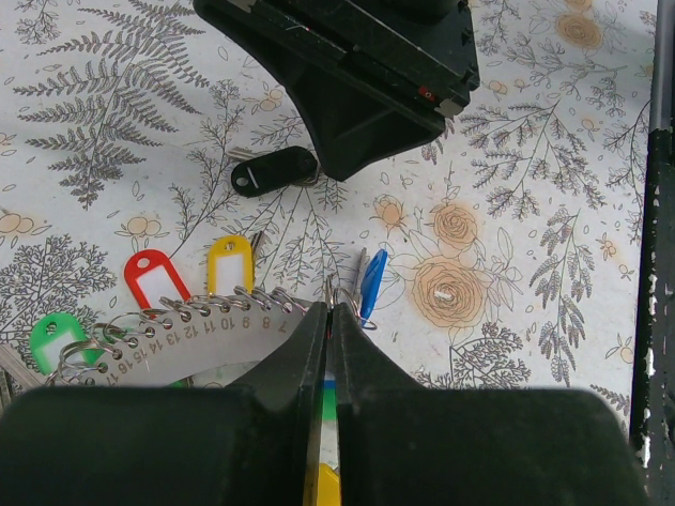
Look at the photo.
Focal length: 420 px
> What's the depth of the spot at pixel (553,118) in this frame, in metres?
0.283 metres
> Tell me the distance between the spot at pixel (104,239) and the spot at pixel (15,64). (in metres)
0.127 metres
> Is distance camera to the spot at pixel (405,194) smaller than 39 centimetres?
Yes
